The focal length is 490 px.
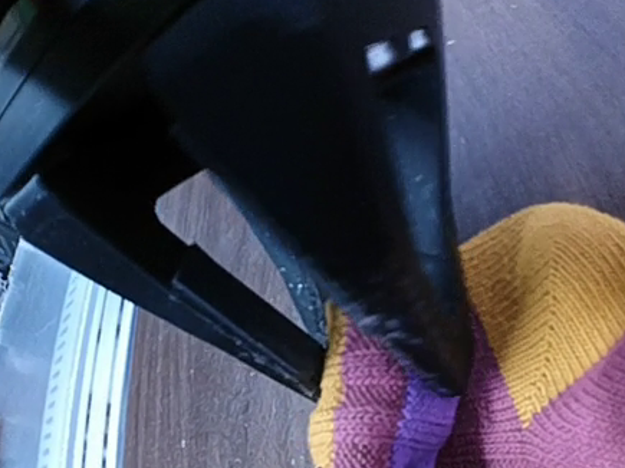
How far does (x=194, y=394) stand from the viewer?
0.167 metres

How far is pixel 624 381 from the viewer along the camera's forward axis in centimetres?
6.6

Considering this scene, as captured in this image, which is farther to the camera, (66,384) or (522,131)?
(66,384)

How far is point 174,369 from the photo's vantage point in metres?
0.183

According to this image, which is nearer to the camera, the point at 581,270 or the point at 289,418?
the point at 581,270

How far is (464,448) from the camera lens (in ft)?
0.271

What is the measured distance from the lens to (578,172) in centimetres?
9.3

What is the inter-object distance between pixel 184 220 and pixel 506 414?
0.599 feet

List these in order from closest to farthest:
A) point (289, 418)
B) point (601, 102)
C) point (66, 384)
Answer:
point (601, 102) → point (289, 418) → point (66, 384)

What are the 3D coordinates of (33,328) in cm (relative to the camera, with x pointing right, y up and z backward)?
(-26.4, -8.7, -40.4)

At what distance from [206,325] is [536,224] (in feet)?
0.207

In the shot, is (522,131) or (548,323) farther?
(522,131)

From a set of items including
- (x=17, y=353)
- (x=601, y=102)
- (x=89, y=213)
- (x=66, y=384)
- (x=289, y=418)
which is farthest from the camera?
(x=17, y=353)

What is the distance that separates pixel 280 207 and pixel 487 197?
0.232ft

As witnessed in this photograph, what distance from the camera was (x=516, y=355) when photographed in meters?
0.082

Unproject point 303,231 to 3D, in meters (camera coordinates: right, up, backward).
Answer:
(-0.001, 0.000, -0.056)

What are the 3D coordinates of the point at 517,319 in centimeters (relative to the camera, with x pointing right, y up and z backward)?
(3.8, -1.6, -8.4)

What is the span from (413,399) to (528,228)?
0.039 m

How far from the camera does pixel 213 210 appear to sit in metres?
0.211

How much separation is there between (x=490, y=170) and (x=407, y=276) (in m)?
0.062

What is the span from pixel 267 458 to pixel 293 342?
0.061 m

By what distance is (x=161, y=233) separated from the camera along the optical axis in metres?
0.073

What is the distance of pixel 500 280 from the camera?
0.089 m
